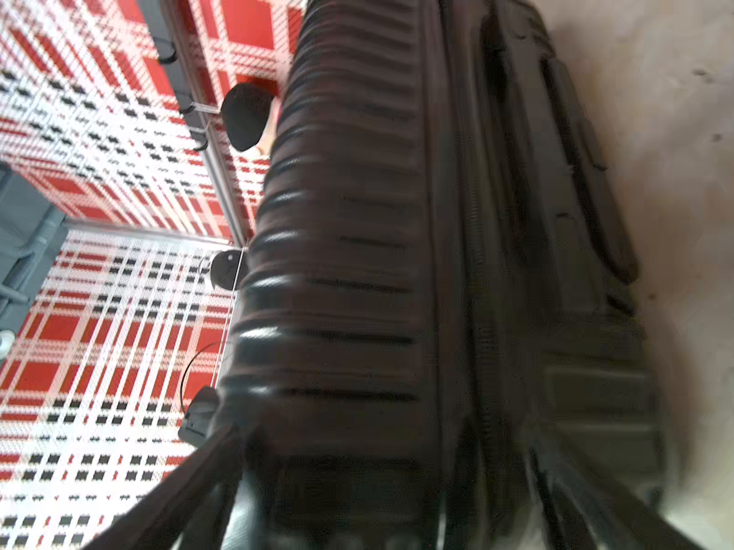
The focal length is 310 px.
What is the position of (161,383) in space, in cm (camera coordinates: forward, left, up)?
(87.3, 56.1, -27.8)

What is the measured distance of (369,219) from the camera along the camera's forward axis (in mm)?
130

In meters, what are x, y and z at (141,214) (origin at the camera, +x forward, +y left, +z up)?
(0.904, 0.640, 0.162)

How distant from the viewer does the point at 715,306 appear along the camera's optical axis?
5.15 inches

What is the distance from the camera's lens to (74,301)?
35.37 inches

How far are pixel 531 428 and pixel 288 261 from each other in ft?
0.325

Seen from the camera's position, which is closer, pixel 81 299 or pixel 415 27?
pixel 415 27

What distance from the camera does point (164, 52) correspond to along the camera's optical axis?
47.4 cm

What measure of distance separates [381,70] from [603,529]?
18.4 cm

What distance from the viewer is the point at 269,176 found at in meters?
0.147

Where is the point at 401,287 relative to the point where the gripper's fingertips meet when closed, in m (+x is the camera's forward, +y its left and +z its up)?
(0.023, -0.009, 0.045)

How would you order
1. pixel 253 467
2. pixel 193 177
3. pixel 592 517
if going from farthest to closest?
pixel 193 177
pixel 253 467
pixel 592 517

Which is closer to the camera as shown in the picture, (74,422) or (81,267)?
(74,422)

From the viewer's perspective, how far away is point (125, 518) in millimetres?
64

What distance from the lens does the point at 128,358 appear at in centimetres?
87.8

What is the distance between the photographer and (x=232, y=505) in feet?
0.297

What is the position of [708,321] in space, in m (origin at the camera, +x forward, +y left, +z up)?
(0.133, -0.155, -0.020)

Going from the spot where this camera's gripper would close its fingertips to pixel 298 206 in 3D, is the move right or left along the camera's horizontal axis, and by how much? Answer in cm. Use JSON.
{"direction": "left", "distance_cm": 3.3}

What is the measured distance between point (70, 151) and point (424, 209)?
90.2 centimetres

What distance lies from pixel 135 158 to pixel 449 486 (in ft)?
2.883

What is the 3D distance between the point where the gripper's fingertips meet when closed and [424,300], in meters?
0.050

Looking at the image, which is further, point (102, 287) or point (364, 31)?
point (102, 287)

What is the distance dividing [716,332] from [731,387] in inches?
0.84

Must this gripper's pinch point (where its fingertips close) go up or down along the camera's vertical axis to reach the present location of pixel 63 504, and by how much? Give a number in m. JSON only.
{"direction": "down", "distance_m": 0.442}

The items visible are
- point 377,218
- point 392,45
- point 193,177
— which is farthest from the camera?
point 193,177

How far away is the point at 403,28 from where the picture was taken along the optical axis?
177mm

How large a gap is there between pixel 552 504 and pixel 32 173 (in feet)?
3.683
